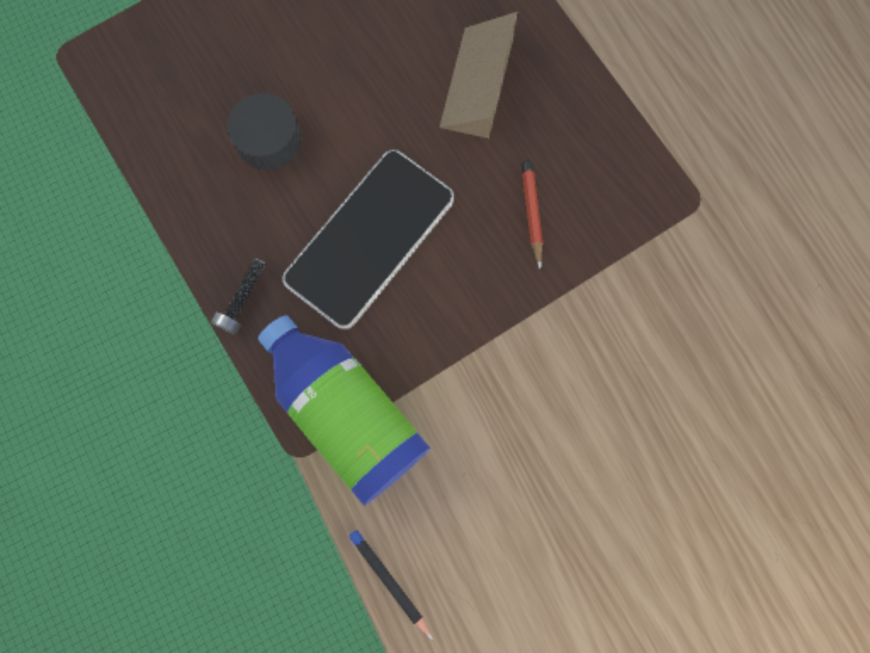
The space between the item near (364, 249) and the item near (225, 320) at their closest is 0.016 metres.
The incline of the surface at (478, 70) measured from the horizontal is 42°.
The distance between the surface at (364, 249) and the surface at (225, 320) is 0.130 metres.
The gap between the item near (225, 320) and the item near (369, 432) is 0.030 metres.
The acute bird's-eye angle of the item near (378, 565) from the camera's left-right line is 51°.
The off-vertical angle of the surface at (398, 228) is 90°.
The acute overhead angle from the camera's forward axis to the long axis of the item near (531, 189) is 1°.
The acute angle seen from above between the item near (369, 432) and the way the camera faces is 37°.
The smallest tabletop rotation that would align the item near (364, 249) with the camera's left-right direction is 52°.
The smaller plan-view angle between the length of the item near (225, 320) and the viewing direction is 30°.
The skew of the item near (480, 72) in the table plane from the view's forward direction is 17°.
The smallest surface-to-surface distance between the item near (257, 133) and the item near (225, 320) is 0.084 metres.
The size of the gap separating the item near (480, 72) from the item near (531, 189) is 0.038 metres.
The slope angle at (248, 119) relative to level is 0°.
